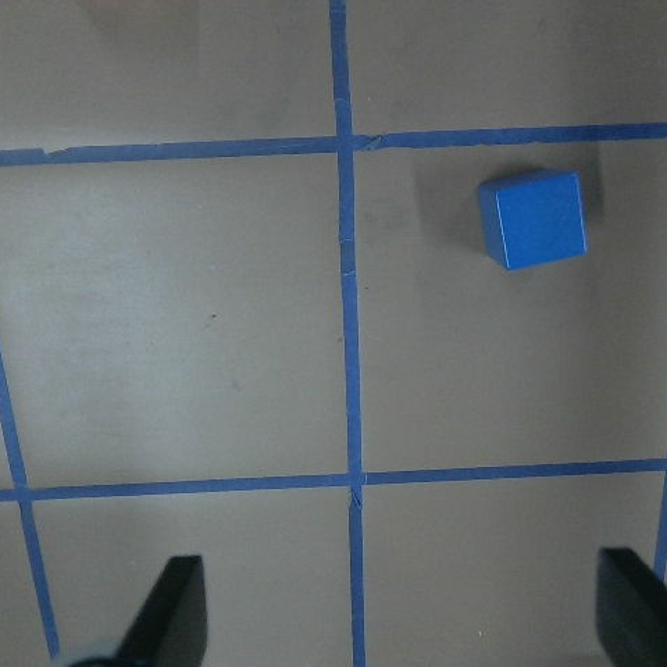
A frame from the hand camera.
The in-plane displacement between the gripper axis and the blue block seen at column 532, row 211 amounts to 9.5cm to the right and 10.4cm up.
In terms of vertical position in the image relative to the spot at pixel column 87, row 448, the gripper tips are further down.
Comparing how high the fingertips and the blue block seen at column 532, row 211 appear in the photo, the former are lower.
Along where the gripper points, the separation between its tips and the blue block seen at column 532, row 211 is 23.0cm.
